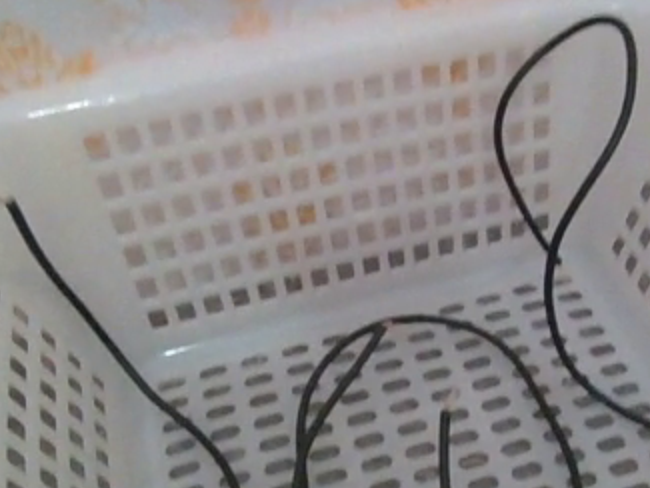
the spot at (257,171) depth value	28.2 centimetres
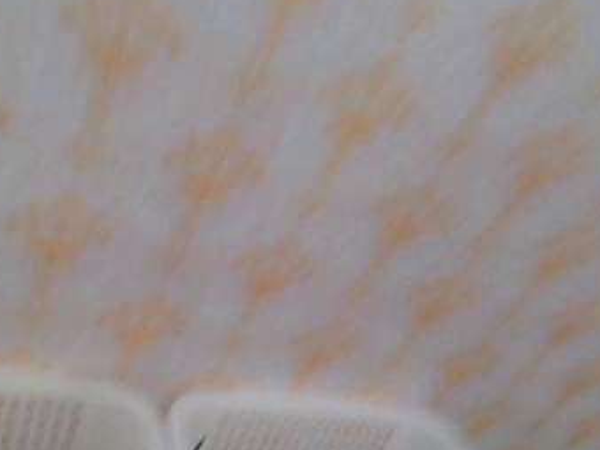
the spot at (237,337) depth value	48.8 centimetres
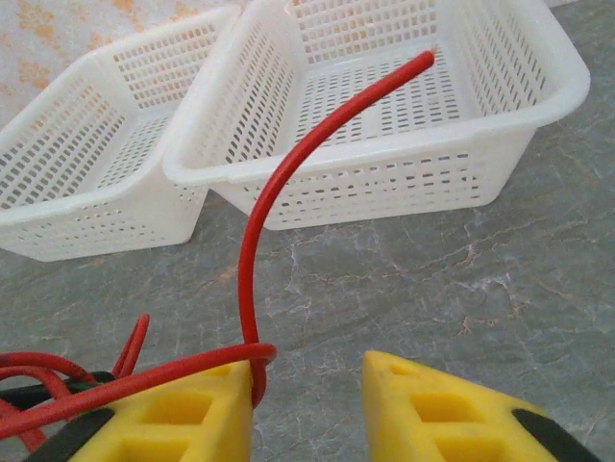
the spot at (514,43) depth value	27.5 centimetres
